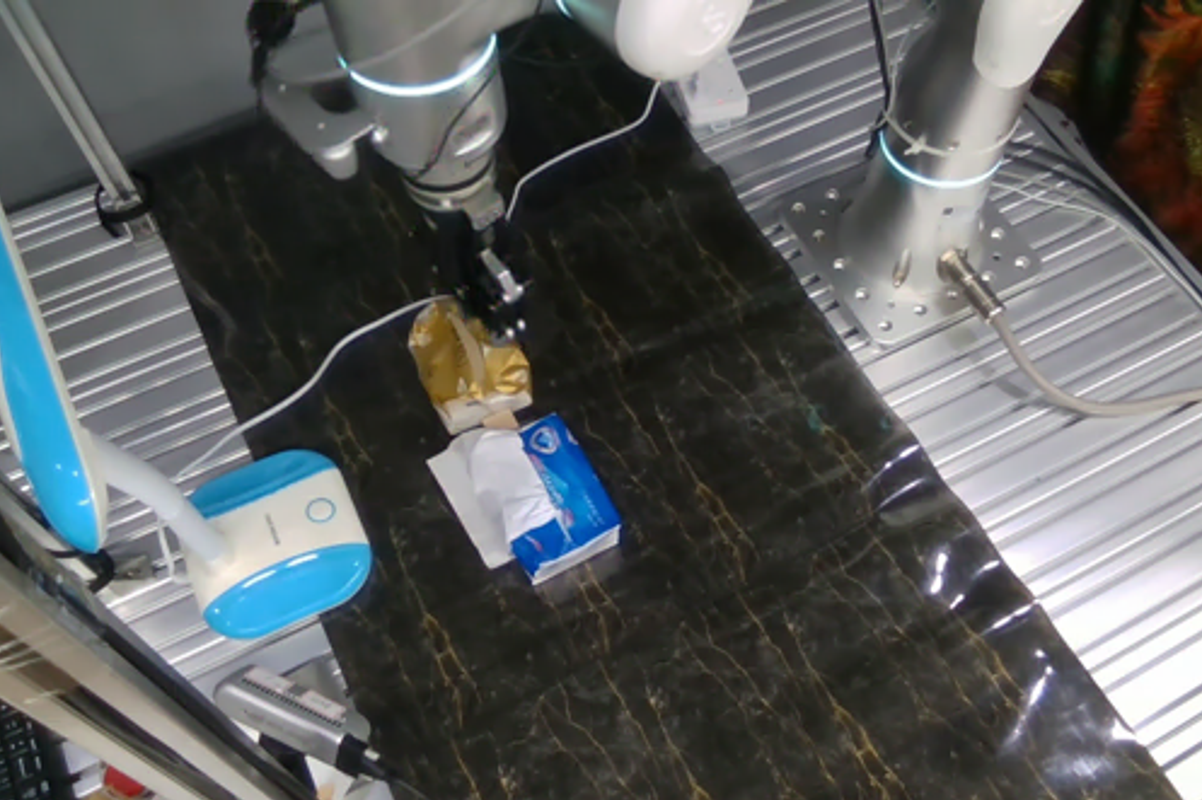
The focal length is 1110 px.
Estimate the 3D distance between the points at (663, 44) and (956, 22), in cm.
41.2
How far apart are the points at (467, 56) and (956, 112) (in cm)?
50.8
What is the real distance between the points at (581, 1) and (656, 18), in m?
0.055
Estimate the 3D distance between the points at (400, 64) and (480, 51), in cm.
5.4
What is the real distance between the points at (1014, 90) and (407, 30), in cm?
58.4
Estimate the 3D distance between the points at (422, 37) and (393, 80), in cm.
4.0
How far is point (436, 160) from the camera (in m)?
0.746
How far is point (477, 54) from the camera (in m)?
0.695
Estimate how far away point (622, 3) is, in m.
0.623
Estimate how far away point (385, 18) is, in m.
0.641
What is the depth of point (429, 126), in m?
0.718
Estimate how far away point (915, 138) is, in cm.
106.1
